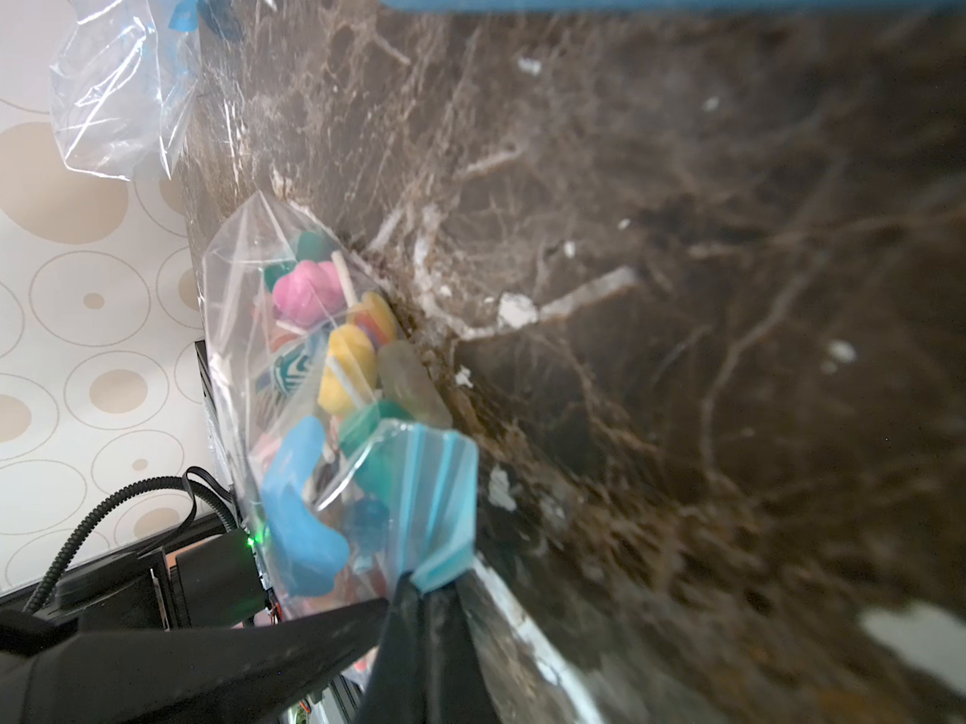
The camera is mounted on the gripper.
Q: How far in the gripper's pointing direction does the ziploc bag near (353, 471) lie beyond the fingertips? A rough figure will do. Write numbers in words.
A: one centimetre
Q: Tell me the horizontal and vertical moves to align the end effector with the ziploc bag near (353, 471). A rough figure will do. Write numbers in words.
A: left by two centimetres, up by two centimetres
